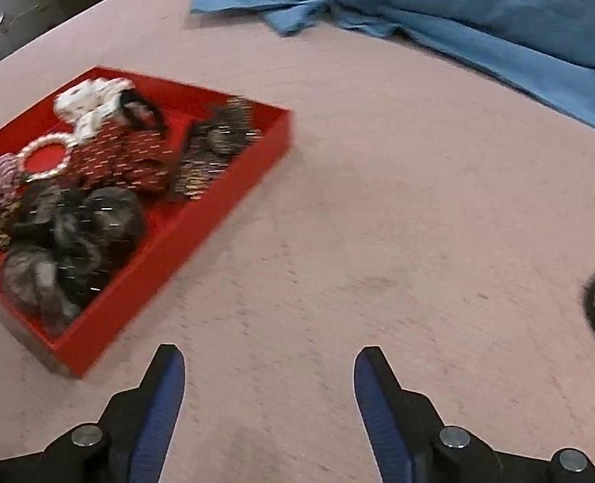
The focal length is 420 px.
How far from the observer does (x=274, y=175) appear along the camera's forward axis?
0.312 m

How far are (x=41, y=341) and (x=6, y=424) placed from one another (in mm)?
62

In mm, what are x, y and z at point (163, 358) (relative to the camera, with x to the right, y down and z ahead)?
(-36, 32, 107)

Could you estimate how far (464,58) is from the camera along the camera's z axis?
1.473 ft

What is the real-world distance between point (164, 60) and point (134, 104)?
179mm

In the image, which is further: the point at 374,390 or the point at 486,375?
the point at 486,375

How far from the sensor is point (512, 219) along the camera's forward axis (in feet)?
0.938

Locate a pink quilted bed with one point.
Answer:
(412, 219)

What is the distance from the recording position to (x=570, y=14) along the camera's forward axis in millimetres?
368

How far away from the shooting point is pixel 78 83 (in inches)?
14.27

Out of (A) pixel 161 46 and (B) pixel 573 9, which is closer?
(B) pixel 573 9

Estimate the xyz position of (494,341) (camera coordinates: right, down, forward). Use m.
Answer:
(0.117, 0.058, 0.222)

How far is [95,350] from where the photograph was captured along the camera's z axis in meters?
0.201

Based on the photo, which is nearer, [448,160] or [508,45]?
[448,160]

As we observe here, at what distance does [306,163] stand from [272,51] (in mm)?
218

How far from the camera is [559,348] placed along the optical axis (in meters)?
0.217

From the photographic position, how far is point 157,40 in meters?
0.500

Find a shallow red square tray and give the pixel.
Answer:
[167, 226]

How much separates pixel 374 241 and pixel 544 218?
0.478 ft
